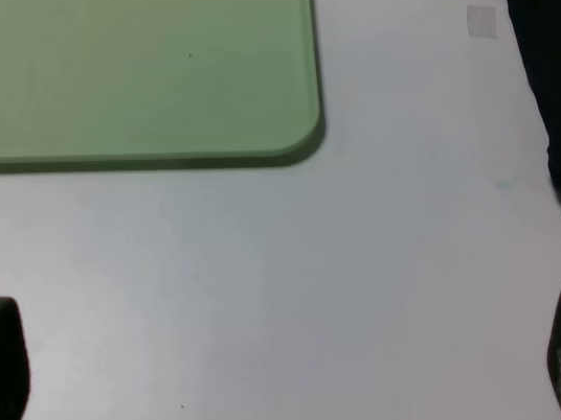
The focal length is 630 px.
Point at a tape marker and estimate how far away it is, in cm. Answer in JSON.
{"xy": [483, 20], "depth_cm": 45.2}
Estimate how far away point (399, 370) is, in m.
0.333
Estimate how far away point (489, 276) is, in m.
0.359
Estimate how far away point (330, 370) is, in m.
0.333
